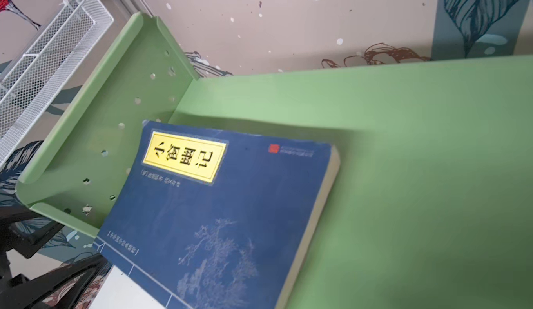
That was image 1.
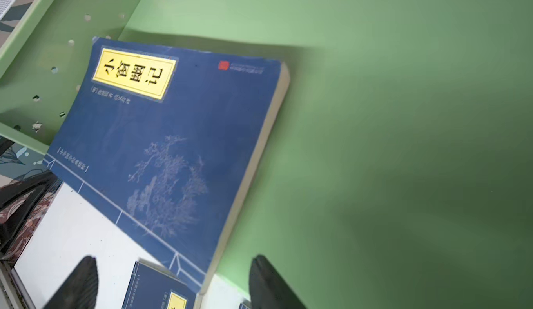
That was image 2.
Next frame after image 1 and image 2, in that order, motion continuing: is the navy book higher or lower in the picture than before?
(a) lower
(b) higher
(b)
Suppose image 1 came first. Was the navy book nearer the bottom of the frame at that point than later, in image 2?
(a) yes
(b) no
(a)
